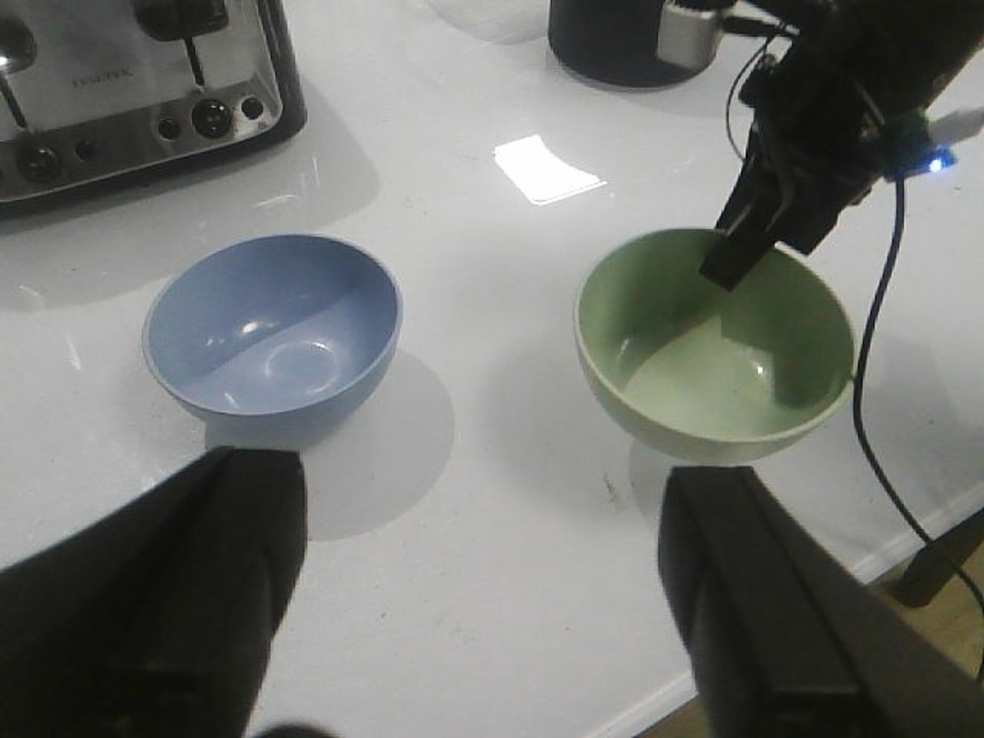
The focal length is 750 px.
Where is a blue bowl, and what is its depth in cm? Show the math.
Location: (274, 329)
Edges: (184, 407), (377, 261)
Span in the image = √((377 - 184)² + (407 - 261)²) = 242 px
Physical span ≈ 13.1 cm
Depth = focal length × physical span / span in the image = 750 × 13.1 / 242 = 40.6 cm
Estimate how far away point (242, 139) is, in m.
0.551
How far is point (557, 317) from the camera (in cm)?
47.5
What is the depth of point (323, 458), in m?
0.402
